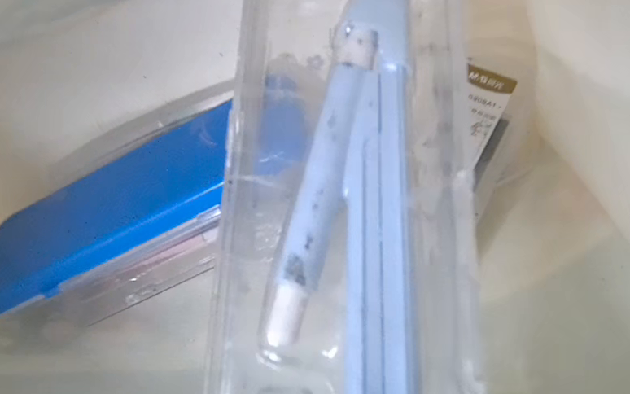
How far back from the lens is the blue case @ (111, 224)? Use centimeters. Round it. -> 22 cm.
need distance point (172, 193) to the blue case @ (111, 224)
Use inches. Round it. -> 1 in.
